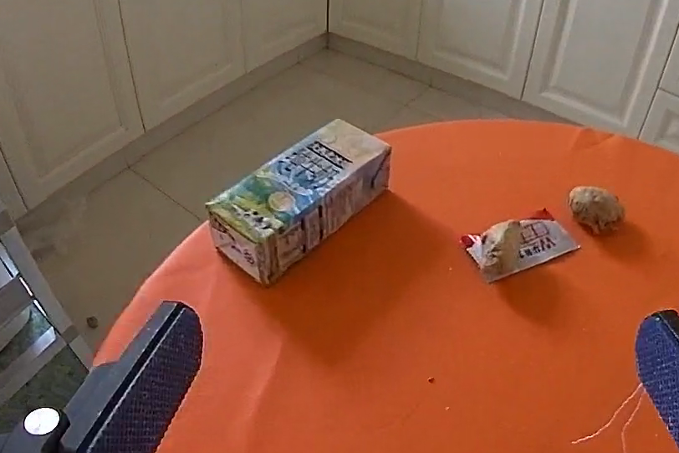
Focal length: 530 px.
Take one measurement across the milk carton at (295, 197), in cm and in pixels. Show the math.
Real span ~ 11.2 cm
Edge pixels: (224, 255), (373, 136)
Span in pixels = sqrt((373 - 224)**2 + (255 - 136)**2) = 191 px
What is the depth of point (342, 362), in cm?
23.2
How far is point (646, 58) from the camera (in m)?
1.48
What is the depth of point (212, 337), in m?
0.23
